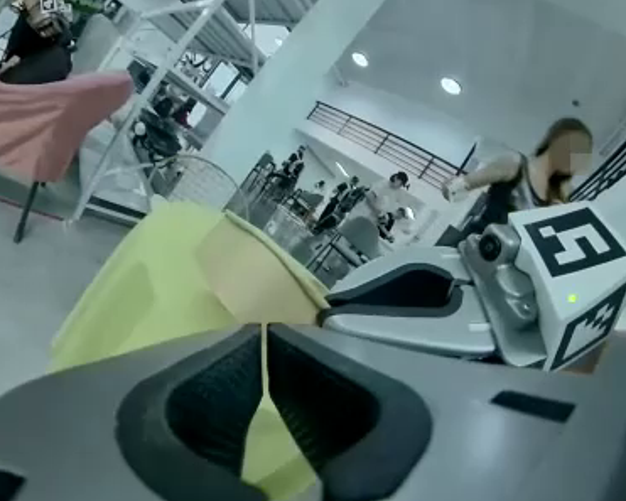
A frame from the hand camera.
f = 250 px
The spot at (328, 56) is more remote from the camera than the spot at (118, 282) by 37.5 inches.
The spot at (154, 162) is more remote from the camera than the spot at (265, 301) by 38.9 inches.
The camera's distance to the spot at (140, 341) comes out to 10.4 inches.
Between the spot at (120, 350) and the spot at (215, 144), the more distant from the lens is the spot at (215, 144).
